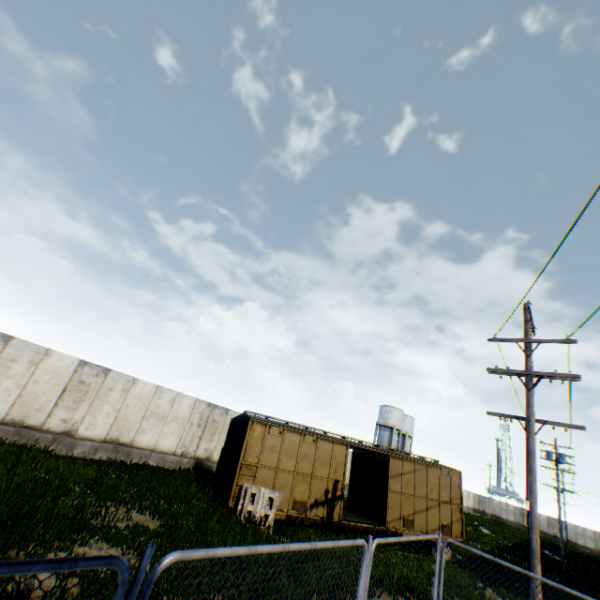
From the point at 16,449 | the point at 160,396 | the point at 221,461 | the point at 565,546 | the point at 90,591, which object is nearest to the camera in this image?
the point at 90,591

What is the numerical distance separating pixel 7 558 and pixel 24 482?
11.3 feet

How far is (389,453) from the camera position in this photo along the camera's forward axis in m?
15.3

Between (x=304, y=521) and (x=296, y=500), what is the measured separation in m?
0.89

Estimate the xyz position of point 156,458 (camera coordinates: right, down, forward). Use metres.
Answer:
(-7.18, 7.92, 14.96)

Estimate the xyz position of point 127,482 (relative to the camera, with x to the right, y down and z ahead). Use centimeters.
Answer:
(-663, 699, 1151)

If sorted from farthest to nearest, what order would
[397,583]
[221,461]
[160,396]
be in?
[160,396], [221,461], [397,583]

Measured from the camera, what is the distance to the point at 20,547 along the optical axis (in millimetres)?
5680

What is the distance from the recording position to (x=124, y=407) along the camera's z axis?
14047mm

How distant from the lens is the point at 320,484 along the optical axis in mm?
13273

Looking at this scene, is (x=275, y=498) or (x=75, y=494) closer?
(x=75, y=494)

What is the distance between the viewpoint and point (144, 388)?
14.8 metres

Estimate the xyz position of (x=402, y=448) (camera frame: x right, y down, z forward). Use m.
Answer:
(18.34, 26.55, 53.59)

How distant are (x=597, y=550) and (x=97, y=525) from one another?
78.2 meters

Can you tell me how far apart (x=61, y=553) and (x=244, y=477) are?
265 inches

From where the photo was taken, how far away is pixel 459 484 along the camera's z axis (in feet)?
54.7

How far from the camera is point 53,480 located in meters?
8.64

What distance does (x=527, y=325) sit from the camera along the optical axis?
400 inches

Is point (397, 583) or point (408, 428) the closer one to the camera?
point (397, 583)

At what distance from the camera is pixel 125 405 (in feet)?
46.2

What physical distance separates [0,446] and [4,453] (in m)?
0.30

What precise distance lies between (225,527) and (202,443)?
26.0 ft
